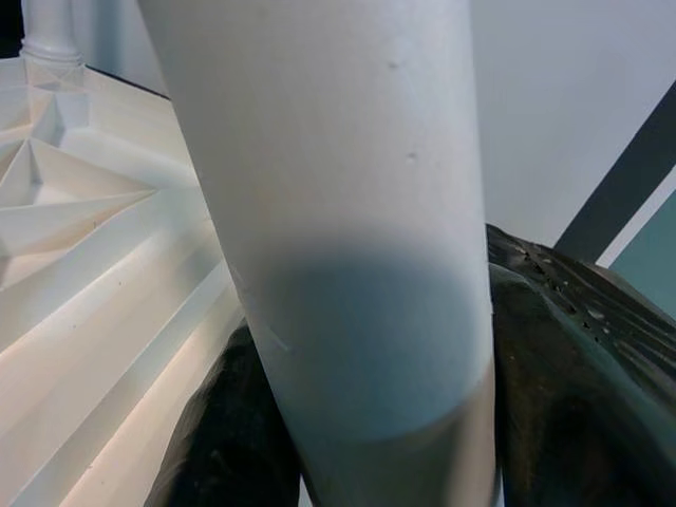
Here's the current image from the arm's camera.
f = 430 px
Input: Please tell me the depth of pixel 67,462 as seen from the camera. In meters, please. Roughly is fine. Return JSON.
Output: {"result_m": 0.16}
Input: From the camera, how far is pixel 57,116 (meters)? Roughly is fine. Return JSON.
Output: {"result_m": 0.36}
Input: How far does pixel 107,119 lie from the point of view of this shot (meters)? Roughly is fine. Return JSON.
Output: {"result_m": 0.39}
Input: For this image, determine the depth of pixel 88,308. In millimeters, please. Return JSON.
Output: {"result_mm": 228}
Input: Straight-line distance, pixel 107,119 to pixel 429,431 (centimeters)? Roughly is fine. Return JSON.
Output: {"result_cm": 43}
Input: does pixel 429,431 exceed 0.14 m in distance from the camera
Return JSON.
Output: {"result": false}
